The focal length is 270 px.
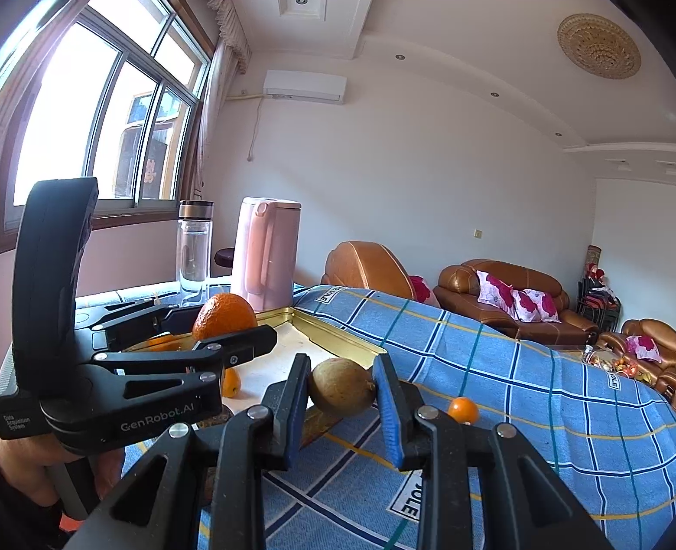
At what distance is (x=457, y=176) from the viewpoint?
253.5cm

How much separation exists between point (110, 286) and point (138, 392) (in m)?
1.584

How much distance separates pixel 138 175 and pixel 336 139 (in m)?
1.801

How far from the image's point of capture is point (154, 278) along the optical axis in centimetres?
156.3

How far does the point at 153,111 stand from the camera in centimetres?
120.6

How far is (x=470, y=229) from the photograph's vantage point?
104.61 inches

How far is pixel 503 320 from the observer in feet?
6.043

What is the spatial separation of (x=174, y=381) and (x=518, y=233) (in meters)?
3.516

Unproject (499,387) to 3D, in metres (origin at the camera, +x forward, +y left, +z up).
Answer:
(0.326, -0.249, -0.169)

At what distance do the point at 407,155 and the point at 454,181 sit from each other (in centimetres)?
59.0

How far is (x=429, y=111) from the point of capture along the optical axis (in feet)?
7.716

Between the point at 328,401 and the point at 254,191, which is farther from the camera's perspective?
the point at 254,191

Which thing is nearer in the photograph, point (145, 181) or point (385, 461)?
point (385, 461)

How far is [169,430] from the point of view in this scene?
58 millimetres

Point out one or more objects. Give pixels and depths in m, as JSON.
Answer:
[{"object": "brownish-green kiwi-like fruit", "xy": [342, 386], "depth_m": 0.098}, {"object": "blue checked cloth", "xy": [510, 384], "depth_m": 0.326}, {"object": "small orange", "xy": [464, 409], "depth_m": 0.254}]

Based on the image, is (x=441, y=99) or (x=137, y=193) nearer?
(x=137, y=193)

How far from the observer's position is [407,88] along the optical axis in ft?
7.446

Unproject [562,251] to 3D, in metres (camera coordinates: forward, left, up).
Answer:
(2.775, -3.177, 0.396)
